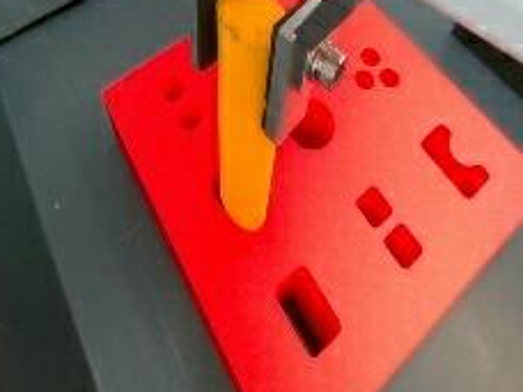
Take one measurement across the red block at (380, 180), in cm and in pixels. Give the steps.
Real span ≈ 23.3 cm
Edge pixels: (185, 276), (492, 126)
Span in pixels = √((492 − 185)² + (276 − 126)²) = 342 px
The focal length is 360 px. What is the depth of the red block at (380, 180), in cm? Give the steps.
Distance from the camera = focal length × real span ÷ span in pixels = 360 × 23.3 ÷ 342 = 24.5 cm
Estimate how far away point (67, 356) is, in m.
0.228
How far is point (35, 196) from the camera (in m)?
0.294
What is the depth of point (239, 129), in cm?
15.2
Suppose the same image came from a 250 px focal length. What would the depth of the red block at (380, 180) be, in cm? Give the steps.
Distance from the camera = focal length × real span ÷ span in pixels = 250 × 23.3 ÷ 342 = 17.0 cm
